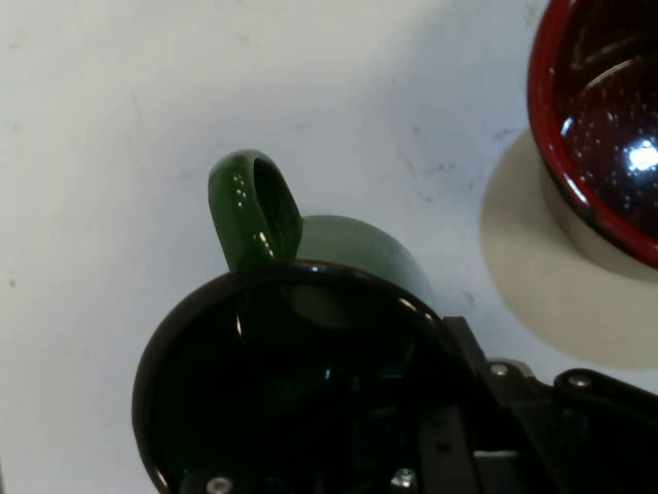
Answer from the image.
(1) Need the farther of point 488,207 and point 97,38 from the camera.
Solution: Point 97,38.
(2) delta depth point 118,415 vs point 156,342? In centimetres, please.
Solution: 13.1 centimeters.
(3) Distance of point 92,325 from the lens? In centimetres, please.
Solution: 29.2 centimeters.
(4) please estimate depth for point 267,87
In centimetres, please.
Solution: 28.2 centimeters.
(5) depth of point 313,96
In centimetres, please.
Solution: 27.5 centimeters.
